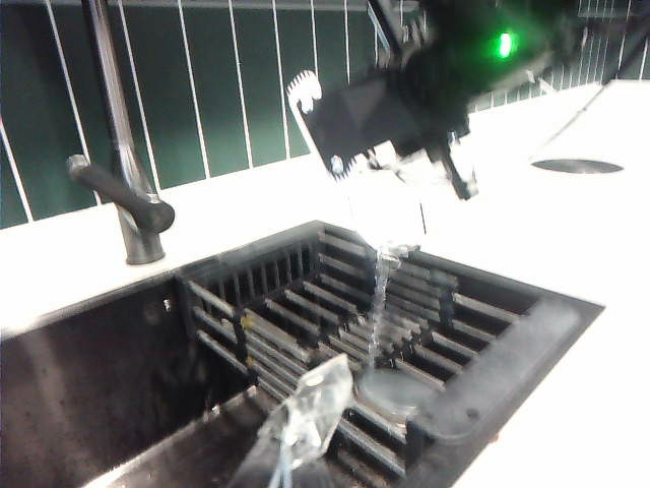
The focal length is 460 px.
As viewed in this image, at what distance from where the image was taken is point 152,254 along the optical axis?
21.60 inches

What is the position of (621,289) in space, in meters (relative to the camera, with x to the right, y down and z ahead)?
(0.282, 0.043, 0.456)

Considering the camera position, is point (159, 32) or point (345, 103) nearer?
point (345, 103)

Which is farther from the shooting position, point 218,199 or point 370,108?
point 218,199

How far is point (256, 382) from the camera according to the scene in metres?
0.455

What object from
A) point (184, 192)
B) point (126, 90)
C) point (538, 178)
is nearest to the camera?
point (126, 90)

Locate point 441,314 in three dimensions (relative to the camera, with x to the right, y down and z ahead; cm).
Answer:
(11.7, 7.5, 50.0)

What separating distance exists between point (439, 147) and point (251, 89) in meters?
0.446

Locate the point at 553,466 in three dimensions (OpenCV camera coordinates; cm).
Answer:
(12.9, 13.0, 27.3)

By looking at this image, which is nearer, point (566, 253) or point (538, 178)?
point (566, 253)

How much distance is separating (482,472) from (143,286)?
1.237 feet

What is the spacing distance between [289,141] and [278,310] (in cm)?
32.4

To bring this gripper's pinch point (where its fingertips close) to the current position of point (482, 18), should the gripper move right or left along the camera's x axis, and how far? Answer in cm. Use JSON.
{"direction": "right", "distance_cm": 8.5}

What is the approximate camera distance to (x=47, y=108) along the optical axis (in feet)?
1.697

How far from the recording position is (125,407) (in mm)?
511

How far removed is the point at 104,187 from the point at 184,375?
24.1 cm

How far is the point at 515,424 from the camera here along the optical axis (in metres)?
0.303

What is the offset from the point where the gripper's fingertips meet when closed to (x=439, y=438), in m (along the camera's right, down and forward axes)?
(0.074, 0.080, 0.188)

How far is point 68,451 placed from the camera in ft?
1.565

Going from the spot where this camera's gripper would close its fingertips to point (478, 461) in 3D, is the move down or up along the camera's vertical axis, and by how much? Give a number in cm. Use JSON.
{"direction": "down", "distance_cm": 9.2}

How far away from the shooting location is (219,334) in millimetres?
501

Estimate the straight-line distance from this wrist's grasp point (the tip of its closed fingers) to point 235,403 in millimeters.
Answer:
543

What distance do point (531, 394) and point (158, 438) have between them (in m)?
0.432

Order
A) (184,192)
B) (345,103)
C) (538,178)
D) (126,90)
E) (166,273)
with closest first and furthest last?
(345,103) → (166,273) → (126,90) → (184,192) → (538,178)

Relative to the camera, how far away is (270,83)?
2.352ft

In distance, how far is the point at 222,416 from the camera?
1.897 ft

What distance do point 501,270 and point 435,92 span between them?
0.275 meters
